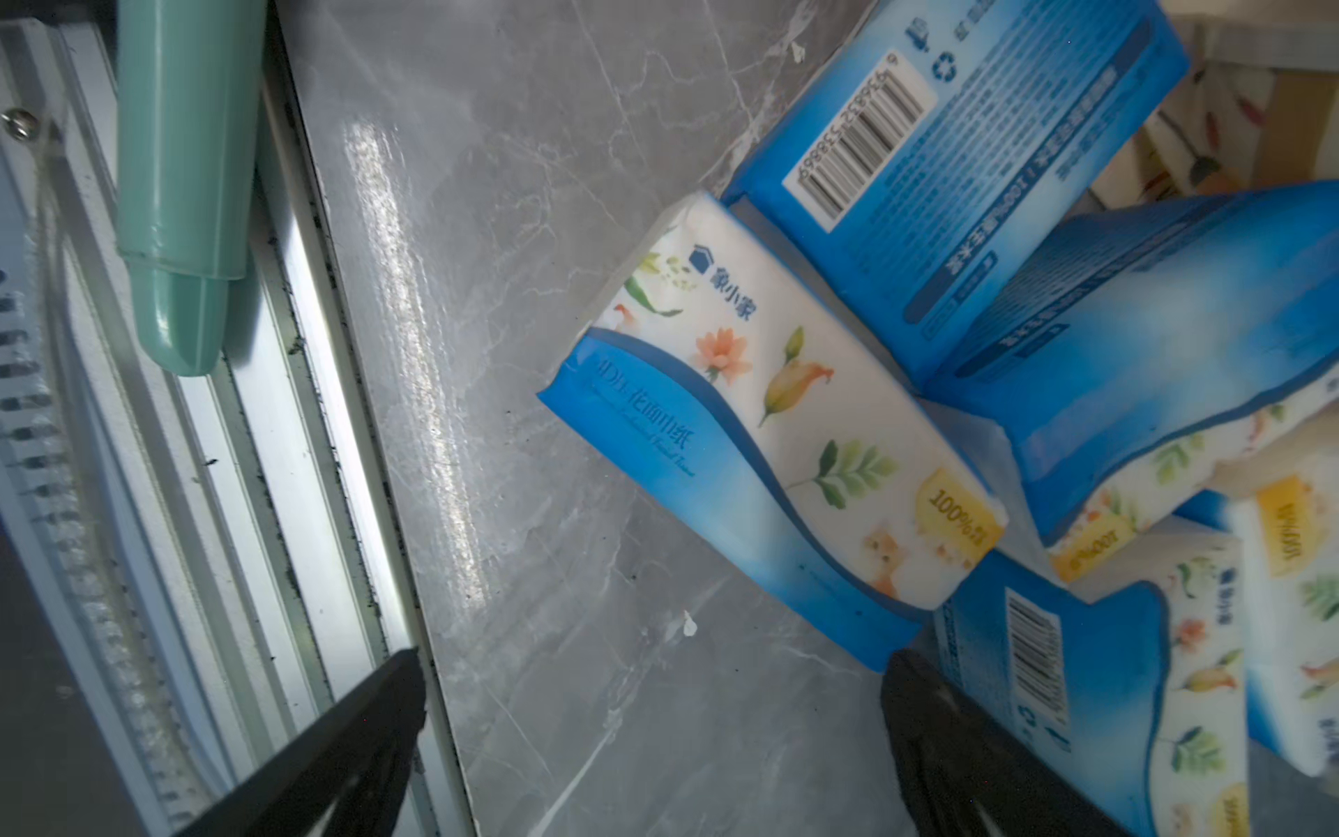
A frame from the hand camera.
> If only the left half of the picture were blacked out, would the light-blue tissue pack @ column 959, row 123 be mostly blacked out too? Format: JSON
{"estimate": "no"}
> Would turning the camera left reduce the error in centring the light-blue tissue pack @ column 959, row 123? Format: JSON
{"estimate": "no"}
